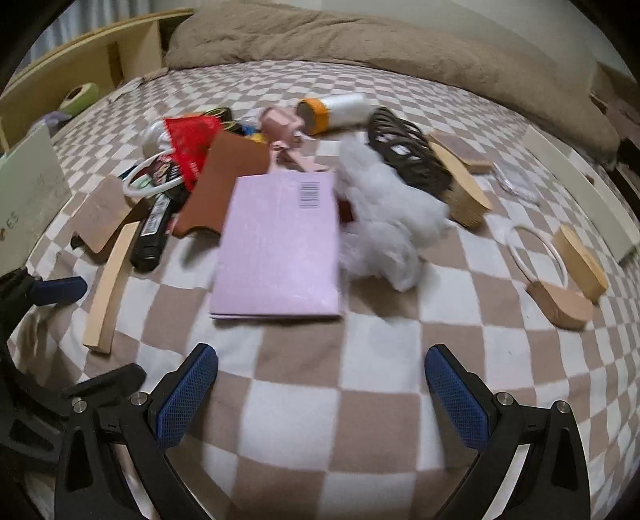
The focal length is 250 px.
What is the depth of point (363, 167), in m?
0.119
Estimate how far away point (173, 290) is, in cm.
12.4
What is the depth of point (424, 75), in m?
0.531
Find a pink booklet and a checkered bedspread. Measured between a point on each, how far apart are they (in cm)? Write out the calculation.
Pink booklet: pixel (279, 246), depth ≈ 12.7 cm
Checkered bedspread: pixel (321, 419), depth ≈ 9.2 cm
Offset across the image ≈ 7.9 cm
Depth offset = 12.7 - 9.2 = 3.5 cm
Total distance = √(offset across the image² + depth offset²) = √(7.9² + 3.5²) = 8.6 cm
